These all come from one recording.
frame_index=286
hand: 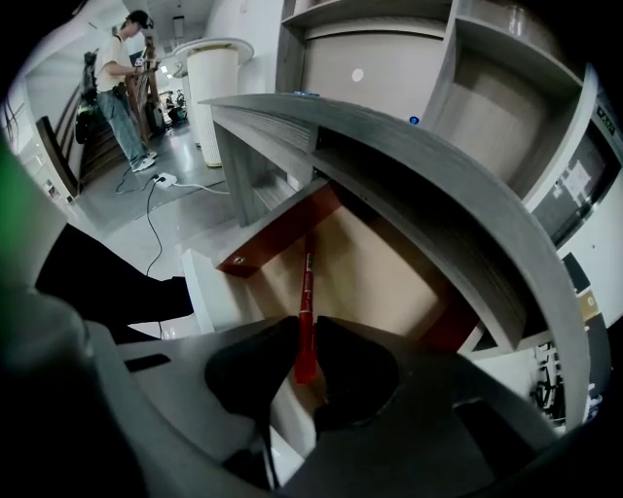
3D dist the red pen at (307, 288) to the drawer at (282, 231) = 6.4 cm
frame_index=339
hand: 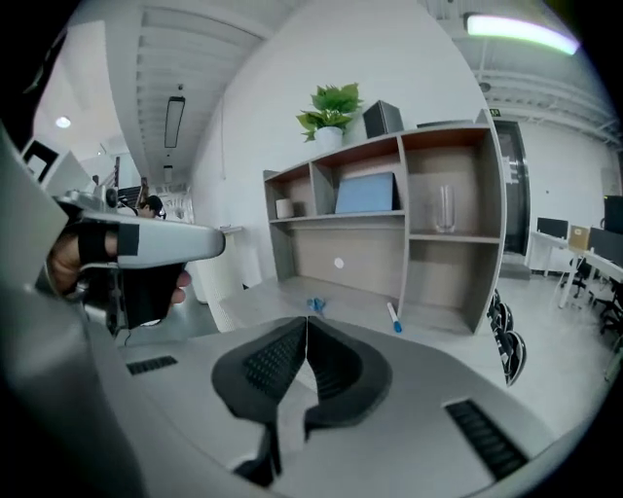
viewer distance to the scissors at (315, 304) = 55.2 cm
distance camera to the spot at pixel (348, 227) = 59.8 cm
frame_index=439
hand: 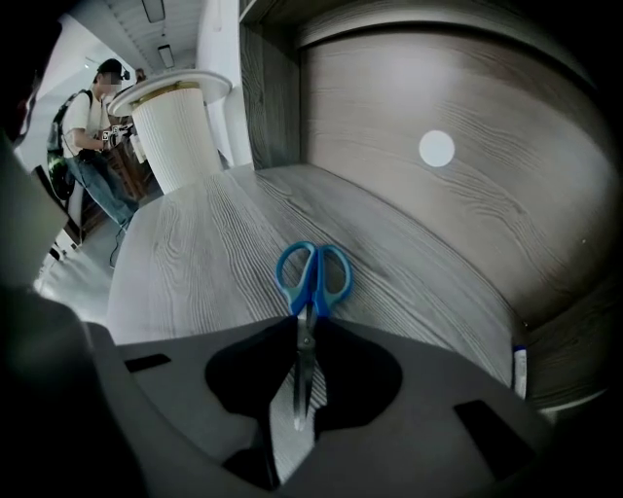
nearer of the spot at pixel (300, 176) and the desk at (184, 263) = the desk at (184, 263)
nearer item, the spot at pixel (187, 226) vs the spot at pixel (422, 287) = the spot at pixel (422, 287)
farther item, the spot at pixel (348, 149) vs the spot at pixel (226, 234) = the spot at pixel (348, 149)
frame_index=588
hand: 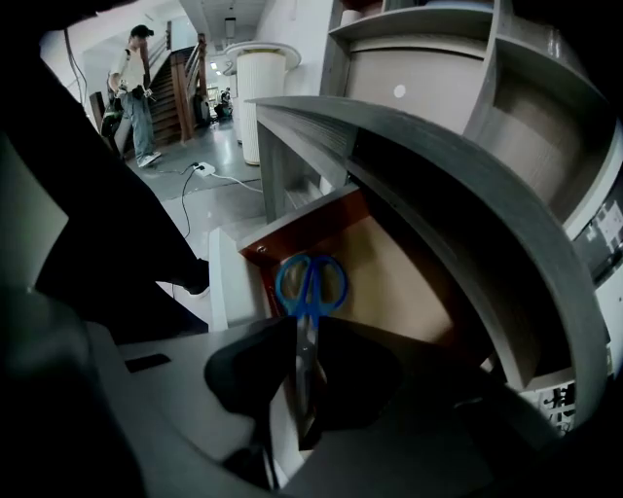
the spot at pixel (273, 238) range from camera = 14.5 cm
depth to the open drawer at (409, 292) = 13.0 cm
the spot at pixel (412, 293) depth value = 12.8 cm
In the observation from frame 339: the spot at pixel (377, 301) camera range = 52.3 cm
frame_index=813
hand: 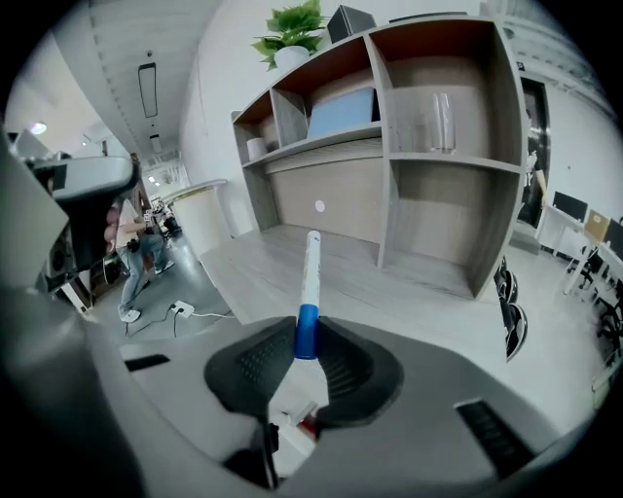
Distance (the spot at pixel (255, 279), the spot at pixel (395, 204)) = 42.9 cm
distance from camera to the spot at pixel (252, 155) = 54.0 cm
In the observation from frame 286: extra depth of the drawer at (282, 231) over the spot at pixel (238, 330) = 8.1 cm
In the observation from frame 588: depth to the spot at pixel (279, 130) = 26.6 cm
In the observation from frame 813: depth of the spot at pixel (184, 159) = 262.2 cm
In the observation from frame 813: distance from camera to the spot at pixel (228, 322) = 80.7 cm
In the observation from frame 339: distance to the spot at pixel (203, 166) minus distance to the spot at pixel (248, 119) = 108.5 cm
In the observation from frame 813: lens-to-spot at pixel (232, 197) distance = 124.1 cm
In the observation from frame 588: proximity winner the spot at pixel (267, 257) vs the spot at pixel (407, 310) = the spot at pixel (407, 310)
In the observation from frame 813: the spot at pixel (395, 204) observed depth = 33.0 cm
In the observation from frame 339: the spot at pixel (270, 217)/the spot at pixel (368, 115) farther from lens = the spot at pixel (270, 217)
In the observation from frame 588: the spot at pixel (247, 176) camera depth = 82.0 cm
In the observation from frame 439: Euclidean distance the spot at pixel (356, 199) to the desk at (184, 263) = 26.4 cm
